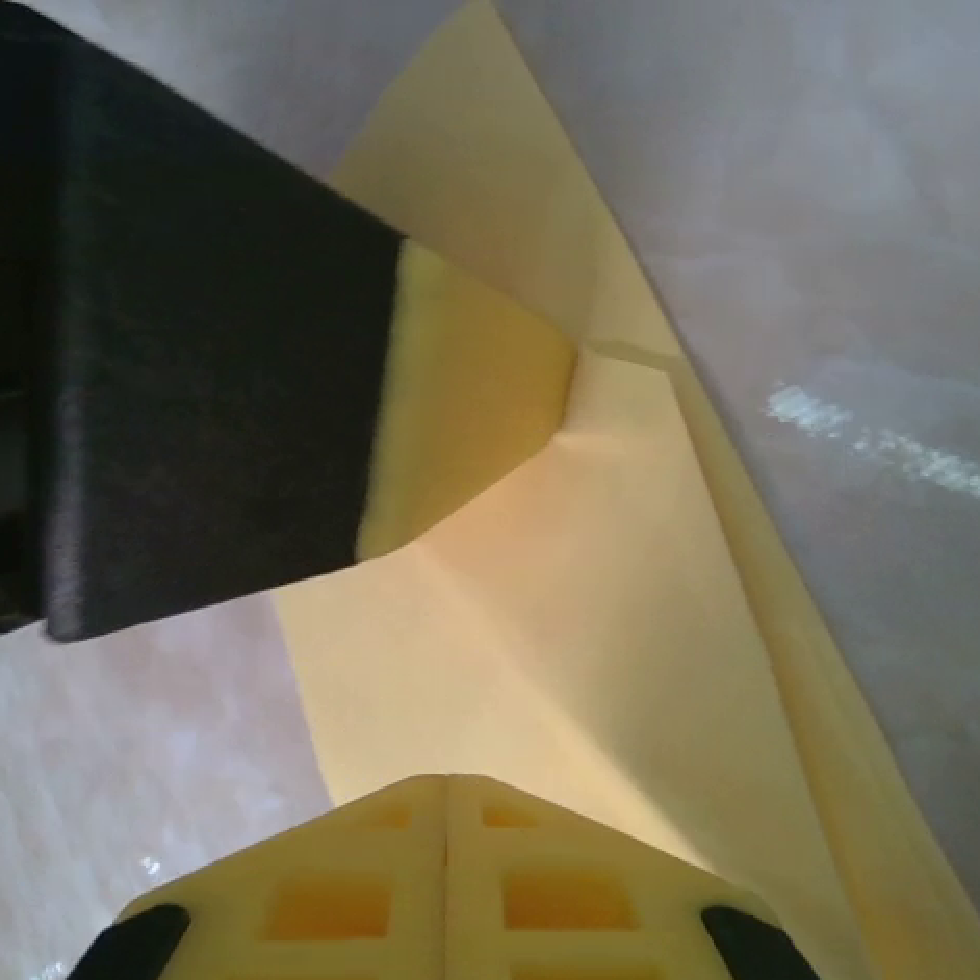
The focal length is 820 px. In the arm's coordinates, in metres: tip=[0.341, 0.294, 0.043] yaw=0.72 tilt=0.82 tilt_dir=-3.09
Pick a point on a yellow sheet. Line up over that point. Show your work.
Yellow sheet: pixel (604, 639)
Going straight down, the gripper lands at: (588, 758)
Offset right in the picture: about 0.003 m
Offset up in the picture: about 0.017 m
Picture right, in the arm's axes = (cos(yaw), sin(yaw)) = (cos(0.72), sin(0.72)) = (0.752, 0.659)
Picture up, in the arm's axes = (-sin(yaw), cos(yaw)) = (-0.659, 0.752)
Move = offset right * picture right + offset up * picture up = 0.003 * (0.752, 0.659) + 0.017 * (-0.659, 0.752) = (-0.009, 0.015) m
Goal = tip + move = (0.341, 0.294) + (-0.009, 0.015) = (0.332, 0.309) m
Distance to move = sqrt((-0.009)^2 + 0.015^2) = 0.017 m
Lined up already (within 0.02 m)? 0.017 < 0.02, so yes
